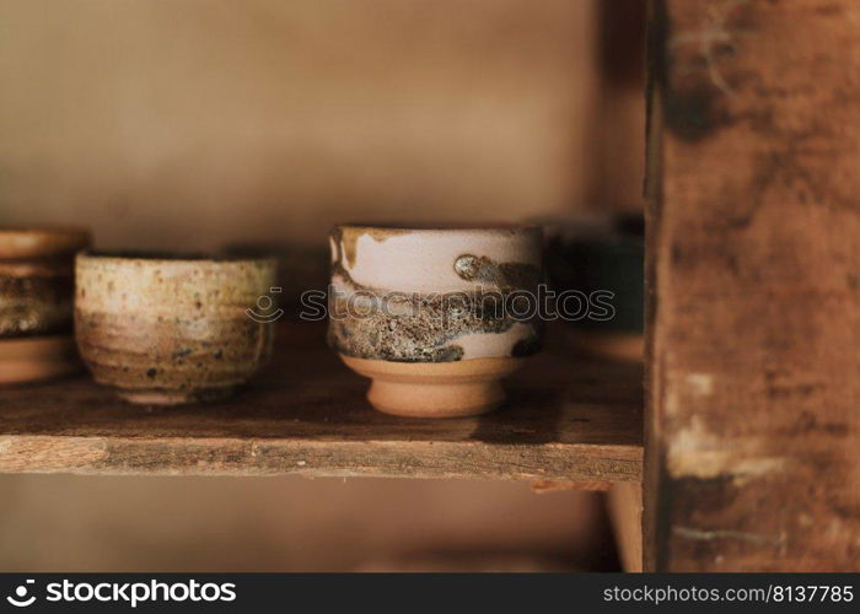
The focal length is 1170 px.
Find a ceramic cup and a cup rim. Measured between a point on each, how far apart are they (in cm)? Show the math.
Ceramic cup: pixel (434, 313), depth: about 43.7 cm
Cup rim: pixel (442, 227), depth: about 47.9 cm
Difference across the image: about 3.5 cm
Depth difference = 47.9 - 43.7 = 4.2 cm
Distance = sqrt(difference across the image^2 + depth difference^2) = sqrt(3.5^2 + 4.2^2) = 5.5 cm
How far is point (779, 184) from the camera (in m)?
0.373
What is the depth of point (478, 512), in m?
0.690
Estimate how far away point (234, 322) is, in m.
0.466
